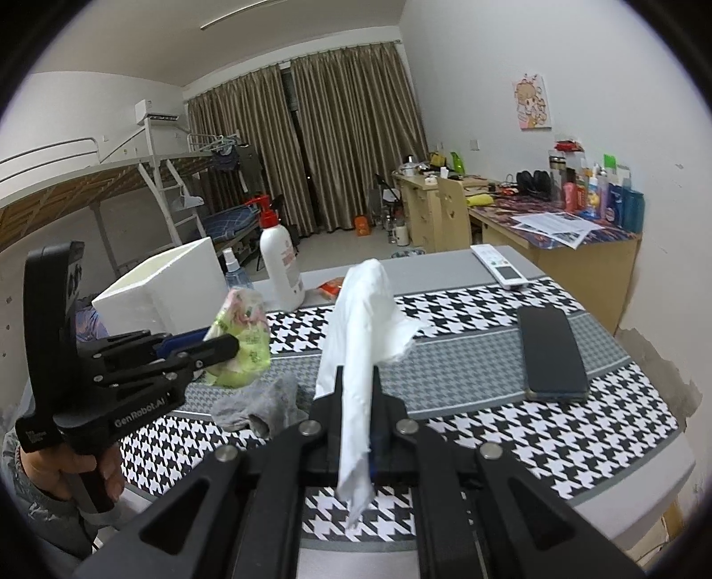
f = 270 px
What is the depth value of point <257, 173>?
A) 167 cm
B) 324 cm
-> B
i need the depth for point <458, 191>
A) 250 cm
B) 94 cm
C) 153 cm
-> B
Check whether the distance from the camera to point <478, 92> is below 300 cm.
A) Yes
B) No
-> A
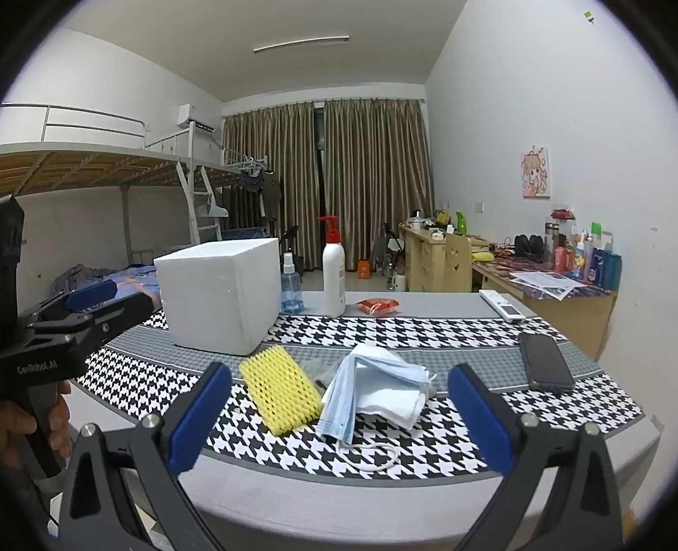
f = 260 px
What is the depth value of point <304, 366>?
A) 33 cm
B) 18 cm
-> A
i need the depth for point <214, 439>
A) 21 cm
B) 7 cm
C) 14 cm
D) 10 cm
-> A
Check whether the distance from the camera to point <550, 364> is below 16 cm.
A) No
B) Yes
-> A
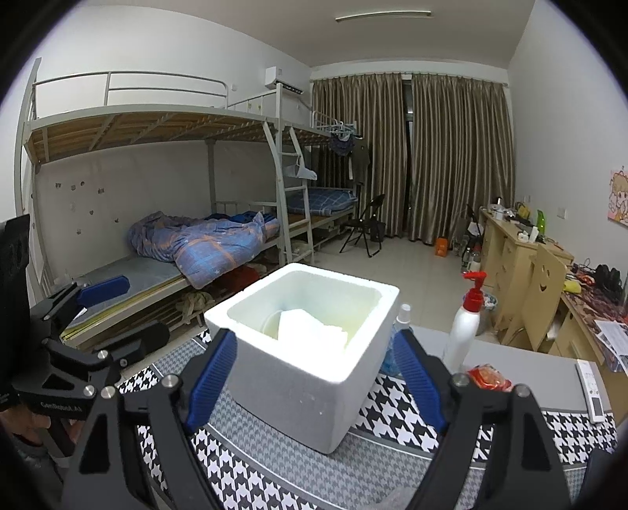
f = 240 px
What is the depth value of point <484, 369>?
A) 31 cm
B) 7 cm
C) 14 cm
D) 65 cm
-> A
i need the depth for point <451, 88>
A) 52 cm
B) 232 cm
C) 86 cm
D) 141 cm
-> B
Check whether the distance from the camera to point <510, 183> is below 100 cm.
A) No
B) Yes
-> A
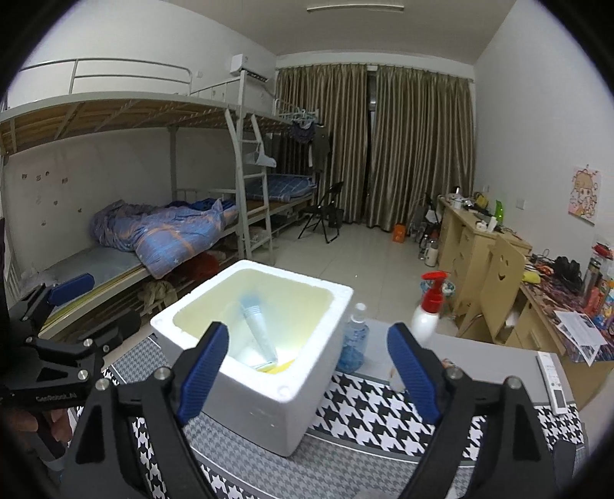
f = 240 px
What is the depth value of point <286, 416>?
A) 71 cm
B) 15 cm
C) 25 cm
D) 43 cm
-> B
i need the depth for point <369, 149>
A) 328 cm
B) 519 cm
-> A
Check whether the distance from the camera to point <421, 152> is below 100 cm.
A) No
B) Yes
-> A
